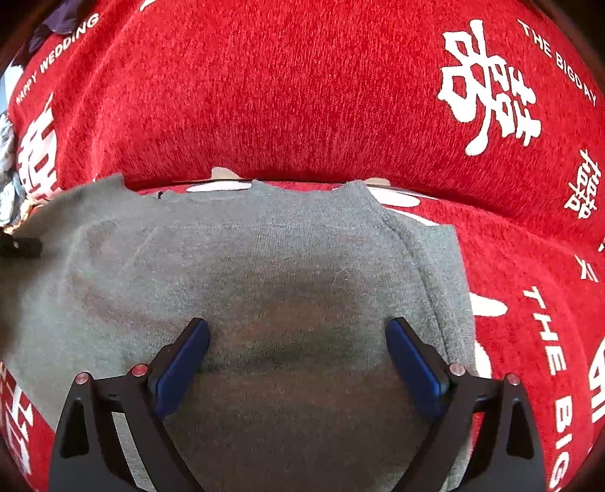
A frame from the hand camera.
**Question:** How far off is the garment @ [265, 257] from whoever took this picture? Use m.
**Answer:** Roughly 0.146 m.

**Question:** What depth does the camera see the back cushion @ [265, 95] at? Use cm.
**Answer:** Roughly 18.8 cm.

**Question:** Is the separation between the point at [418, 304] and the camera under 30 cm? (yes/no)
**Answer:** Yes.

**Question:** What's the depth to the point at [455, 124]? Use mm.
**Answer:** Roughly 173 mm.

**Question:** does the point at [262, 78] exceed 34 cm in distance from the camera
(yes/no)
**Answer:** No.

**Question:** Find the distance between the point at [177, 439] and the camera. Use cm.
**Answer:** Roughly 7.2 cm.

